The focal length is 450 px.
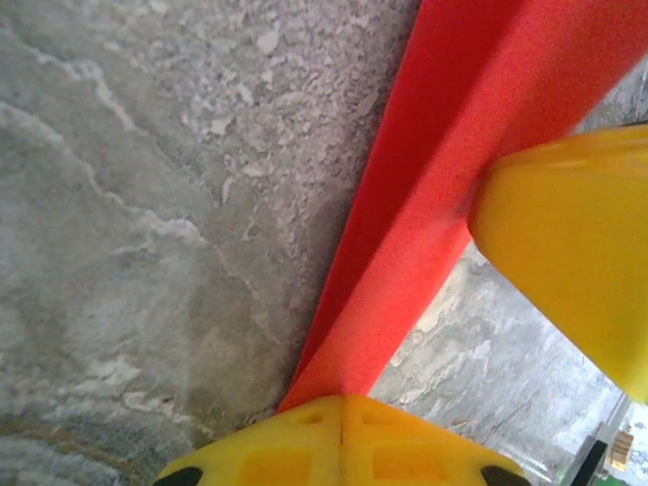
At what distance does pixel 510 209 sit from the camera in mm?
76

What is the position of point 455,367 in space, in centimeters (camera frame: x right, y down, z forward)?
(4.0, 3.8, 13.5)

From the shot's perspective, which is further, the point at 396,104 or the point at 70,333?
the point at 396,104

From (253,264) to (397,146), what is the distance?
0.106 feet

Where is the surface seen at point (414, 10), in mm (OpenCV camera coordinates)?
(17, -42, 81)

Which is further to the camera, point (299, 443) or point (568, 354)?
point (568, 354)

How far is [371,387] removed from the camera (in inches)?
3.89

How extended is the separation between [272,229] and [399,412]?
0.040m

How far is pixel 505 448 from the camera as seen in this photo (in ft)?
0.655

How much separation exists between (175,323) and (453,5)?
6.9 centimetres

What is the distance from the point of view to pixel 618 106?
0.621 ft

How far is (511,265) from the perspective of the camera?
77 millimetres

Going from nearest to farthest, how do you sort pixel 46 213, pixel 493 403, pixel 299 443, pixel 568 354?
pixel 46 213 < pixel 299 443 < pixel 493 403 < pixel 568 354

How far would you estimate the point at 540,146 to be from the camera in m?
0.085

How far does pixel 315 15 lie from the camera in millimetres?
66

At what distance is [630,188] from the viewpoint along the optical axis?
0.060m

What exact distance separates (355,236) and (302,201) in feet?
0.041

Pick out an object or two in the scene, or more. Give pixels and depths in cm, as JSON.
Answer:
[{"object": "folded red strip", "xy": [440, 185], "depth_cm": 8.1}]
